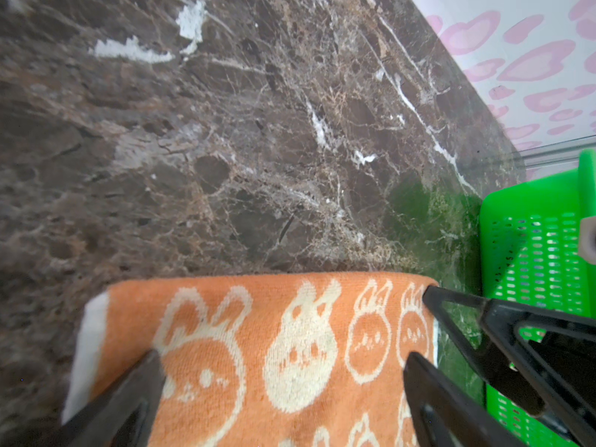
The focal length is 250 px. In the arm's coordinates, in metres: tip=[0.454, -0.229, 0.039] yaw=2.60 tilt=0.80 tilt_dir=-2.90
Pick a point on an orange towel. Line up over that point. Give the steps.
Orange towel: pixel (283, 351)
Going straight down, the gripper lands at: (241, 343)
Offset right in the image ≈ 0.023 m
Offset up in the image ≈ -0.009 m
Image right, in the arm's axes = (cos(yaw), sin(yaw)) = (cos(2.60), sin(2.60)) = (-0.857, 0.516)
Image up, in the arm's axes = (-sin(yaw), cos(yaw)) = (-0.516, -0.857)
Move = offset right × image right + offset up × image up = 0.023 × (-0.857, 0.516) + (-0.009) × (-0.516, -0.857) = (-0.015, 0.020) m
Goal = tip + move = (0.454, -0.229) + (-0.015, 0.020) = (0.439, -0.209) m
Length of the move = √((-0.015)² + 0.020²) = 0.025 m
Lined up before the move (within 0.02 m)? 0.025 ≥ 0.02, so no
